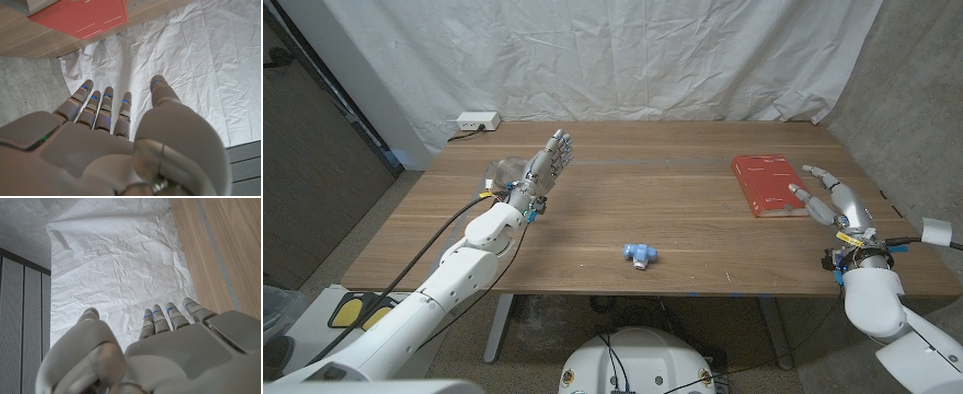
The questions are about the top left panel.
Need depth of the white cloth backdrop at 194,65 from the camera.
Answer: 70.4 cm
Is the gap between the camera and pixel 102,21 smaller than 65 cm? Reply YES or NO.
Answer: YES
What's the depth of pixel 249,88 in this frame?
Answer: 74.1 cm
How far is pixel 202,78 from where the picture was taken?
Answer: 72.3 cm
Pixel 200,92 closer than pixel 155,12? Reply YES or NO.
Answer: NO
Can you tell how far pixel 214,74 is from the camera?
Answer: 72.0 cm
